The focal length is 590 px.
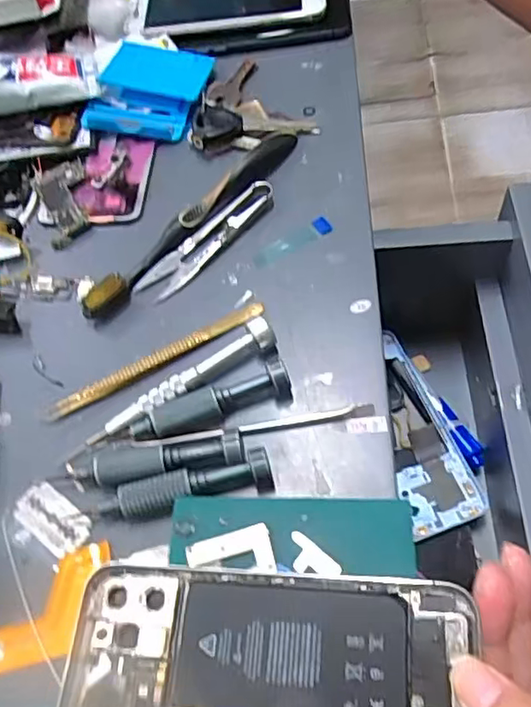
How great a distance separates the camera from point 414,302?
1.646ft

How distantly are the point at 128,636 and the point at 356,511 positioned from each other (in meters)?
0.110

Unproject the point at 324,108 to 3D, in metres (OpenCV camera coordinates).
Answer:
(0.041, -0.169, 0.420)

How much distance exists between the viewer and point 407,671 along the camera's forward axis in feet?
0.698

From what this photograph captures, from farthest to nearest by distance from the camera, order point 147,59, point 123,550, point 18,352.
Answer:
1. point 147,59
2. point 18,352
3. point 123,550

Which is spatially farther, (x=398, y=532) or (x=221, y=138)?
(x=221, y=138)

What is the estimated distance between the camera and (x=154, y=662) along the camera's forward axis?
0.232 m

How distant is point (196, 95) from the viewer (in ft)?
1.425

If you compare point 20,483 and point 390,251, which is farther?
point 390,251

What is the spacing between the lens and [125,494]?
0.281 m

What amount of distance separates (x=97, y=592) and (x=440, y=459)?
0.271 m

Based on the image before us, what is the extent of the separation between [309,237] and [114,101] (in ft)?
0.609

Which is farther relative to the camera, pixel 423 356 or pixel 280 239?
pixel 423 356

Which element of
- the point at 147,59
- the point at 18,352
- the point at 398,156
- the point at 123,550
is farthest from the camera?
the point at 398,156

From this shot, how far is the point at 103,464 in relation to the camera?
0.293m

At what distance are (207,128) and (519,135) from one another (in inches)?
47.44

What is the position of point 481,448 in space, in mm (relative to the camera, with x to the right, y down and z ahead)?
(159, 70, 434)

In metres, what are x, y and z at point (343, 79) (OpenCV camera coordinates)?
(0.056, -0.196, 0.436)

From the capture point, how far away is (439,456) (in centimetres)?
43.4

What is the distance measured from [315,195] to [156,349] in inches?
5.56

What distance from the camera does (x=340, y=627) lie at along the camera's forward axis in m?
0.223

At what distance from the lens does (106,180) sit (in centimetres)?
40.4

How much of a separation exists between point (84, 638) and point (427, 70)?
1633 millimetres
